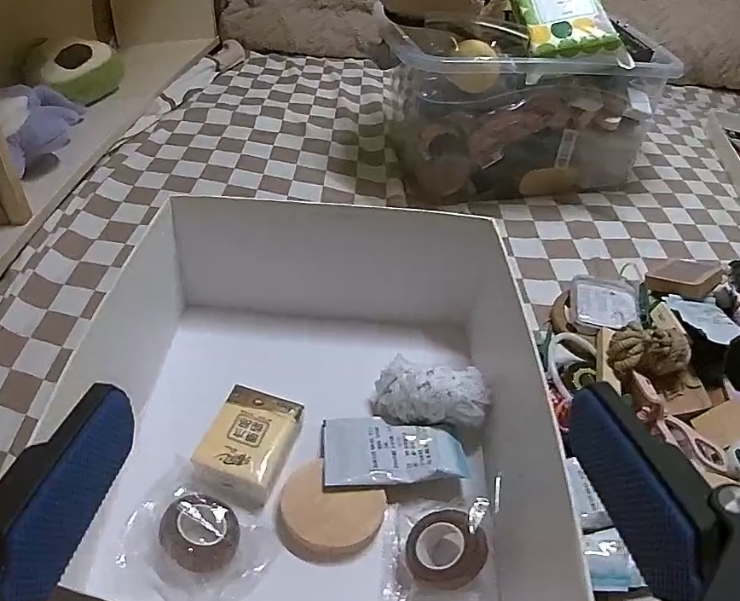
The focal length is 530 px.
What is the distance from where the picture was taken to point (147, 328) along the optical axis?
1.210ft

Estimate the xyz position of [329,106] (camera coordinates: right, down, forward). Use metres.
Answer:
(-0.064, -0.311, 0.804)

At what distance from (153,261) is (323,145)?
40.6 cm

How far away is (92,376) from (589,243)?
53.3 cm

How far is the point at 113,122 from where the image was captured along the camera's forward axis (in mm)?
684

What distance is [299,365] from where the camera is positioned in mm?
425

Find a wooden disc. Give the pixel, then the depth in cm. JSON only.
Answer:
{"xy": [332, 509], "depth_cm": 31.3}

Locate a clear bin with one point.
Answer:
(523, 115)

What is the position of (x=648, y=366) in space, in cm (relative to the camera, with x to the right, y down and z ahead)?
(23.6, 6.1, 40.0)

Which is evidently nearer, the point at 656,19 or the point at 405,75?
the point at 405,75

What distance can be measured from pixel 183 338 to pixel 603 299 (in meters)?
0.396

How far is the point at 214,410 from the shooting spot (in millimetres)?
381

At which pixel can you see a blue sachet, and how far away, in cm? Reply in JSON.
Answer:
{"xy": [392, 449], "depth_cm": 34.5}

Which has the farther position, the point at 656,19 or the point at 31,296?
the point at 656,19

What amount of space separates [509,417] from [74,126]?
0.719 m

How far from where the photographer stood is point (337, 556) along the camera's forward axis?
0.994 ft

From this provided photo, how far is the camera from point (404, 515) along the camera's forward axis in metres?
0.329

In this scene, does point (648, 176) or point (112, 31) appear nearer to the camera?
point (648, 176)

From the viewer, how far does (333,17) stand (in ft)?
3.090

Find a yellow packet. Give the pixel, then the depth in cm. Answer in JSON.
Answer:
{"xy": [247, 432], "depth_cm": 33.8}

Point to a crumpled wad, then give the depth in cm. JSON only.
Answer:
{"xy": [430, 390], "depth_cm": 36.0}

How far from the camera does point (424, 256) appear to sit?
423mm
